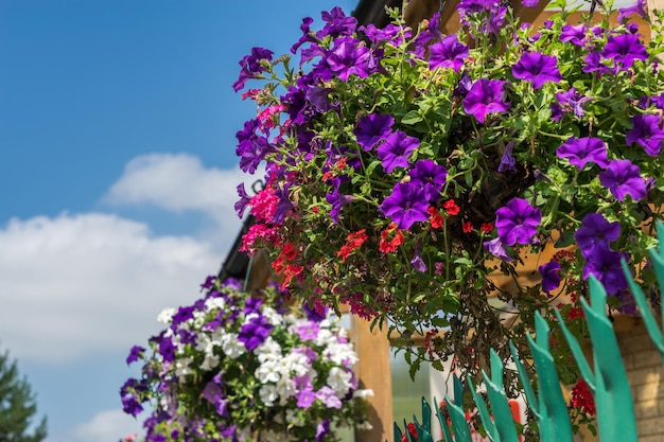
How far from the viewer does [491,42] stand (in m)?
1.89

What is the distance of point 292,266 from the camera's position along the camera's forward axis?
7.09 ft

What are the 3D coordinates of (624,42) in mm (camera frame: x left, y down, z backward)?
(-549, -335, -1724)

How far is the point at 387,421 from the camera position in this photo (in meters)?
5.77

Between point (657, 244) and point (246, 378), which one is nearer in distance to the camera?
point (657, 244)

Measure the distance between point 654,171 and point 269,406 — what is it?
3.67 meters

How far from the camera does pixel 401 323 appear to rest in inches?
80.9

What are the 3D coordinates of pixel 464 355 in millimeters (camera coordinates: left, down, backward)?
(-305, 311, -2115)

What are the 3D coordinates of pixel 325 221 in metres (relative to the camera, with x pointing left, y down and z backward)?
(0.02, 0.00, -2.01)

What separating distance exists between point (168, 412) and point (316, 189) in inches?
171

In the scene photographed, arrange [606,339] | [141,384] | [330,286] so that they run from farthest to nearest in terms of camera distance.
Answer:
[141,384], [330,286], [606,339]

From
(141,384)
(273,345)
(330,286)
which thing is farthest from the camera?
(141,384)

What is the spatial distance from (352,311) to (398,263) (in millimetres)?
346

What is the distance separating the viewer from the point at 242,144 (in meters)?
2.17

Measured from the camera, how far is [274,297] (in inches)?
222

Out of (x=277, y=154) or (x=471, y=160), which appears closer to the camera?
(x=471, y=160)

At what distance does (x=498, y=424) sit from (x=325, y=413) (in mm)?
3824

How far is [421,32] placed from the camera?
2006 mm

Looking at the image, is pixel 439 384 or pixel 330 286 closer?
pixel 330 286

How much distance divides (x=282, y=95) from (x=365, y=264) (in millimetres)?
428

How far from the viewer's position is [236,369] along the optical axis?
5.18 meters

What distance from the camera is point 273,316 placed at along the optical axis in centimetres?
527

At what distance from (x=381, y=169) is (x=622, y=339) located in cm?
387
